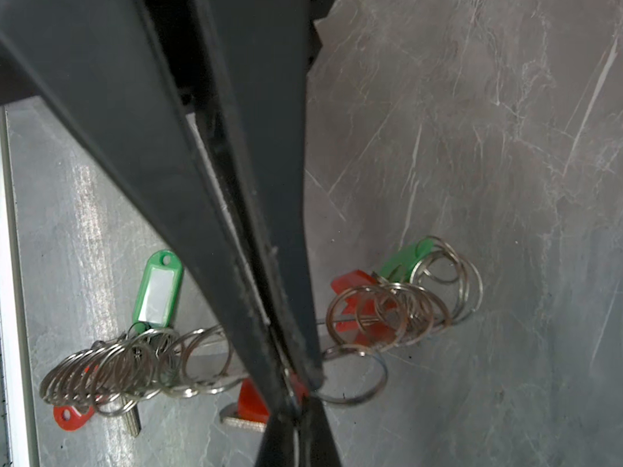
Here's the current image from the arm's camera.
the surface at (564, 184) distance to camera	29.8 cm.
depth of the surface at (463, 225)	28.1 cm.
camera-to-surface at (223, 273) distance	7.0 cm.
farther-by the surface at (0, 219) vs the surface at (170, 152)	17.6 cm.
depth of the surface at (33, 308)	23.2 cm.
distance from camera to the surface at (38, 171)	24.1 cm.
